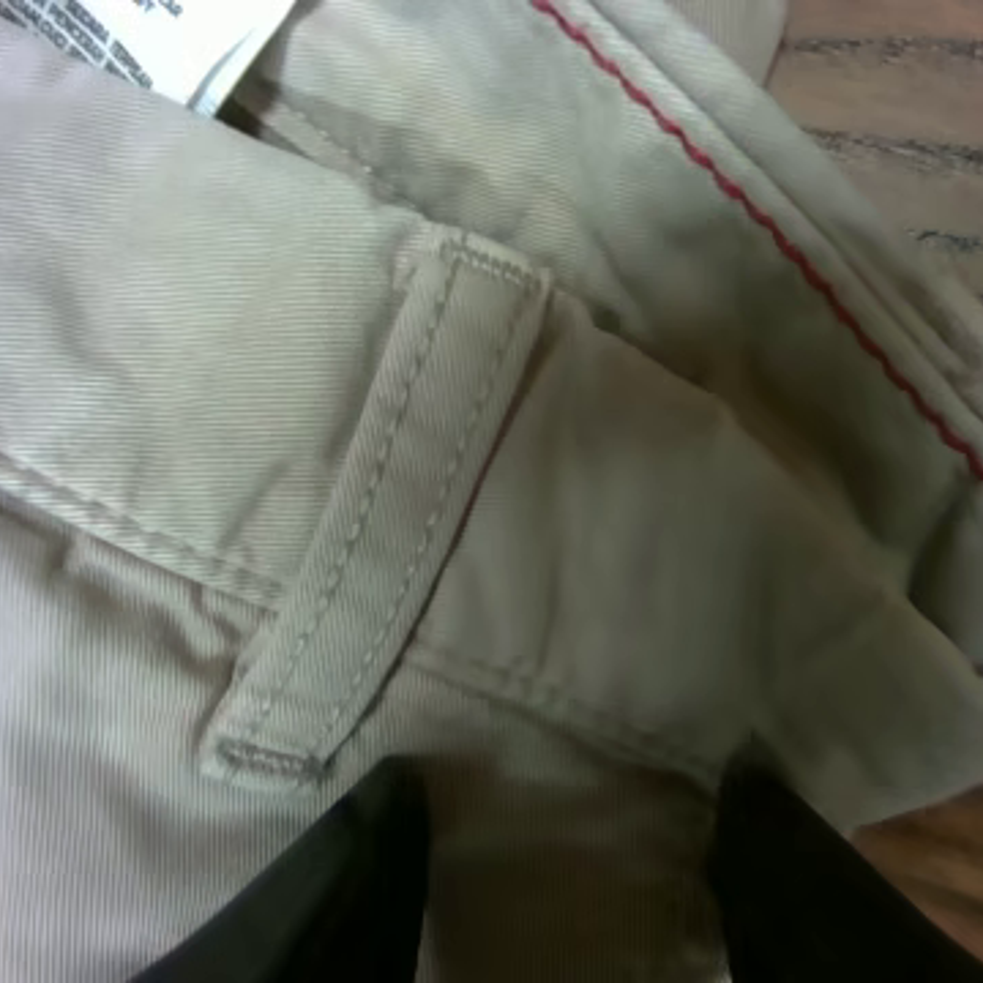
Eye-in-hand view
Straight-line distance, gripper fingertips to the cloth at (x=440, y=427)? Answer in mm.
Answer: Roughly 44mm
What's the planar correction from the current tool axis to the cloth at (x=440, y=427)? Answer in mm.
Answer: 14mm left, 37mm up
